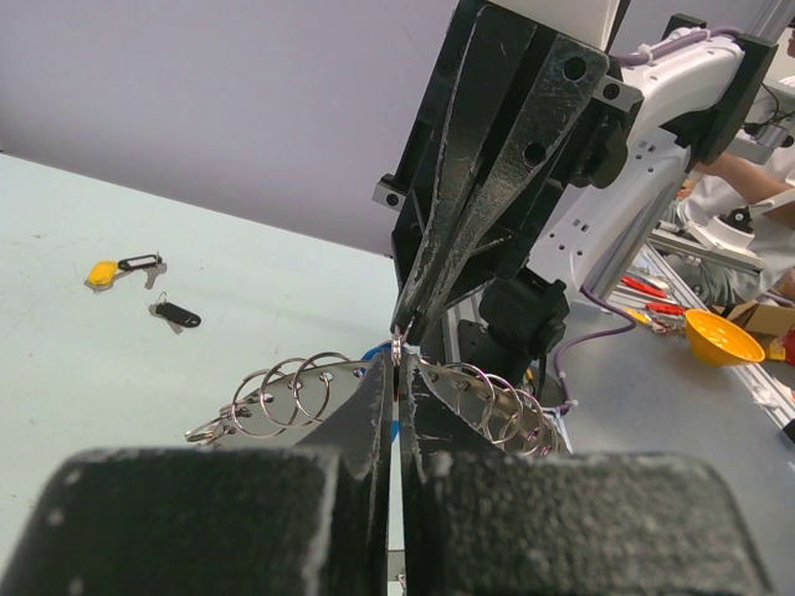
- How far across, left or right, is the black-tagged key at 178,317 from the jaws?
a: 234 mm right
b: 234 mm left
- b
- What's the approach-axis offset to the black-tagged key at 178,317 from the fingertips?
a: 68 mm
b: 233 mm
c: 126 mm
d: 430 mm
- b
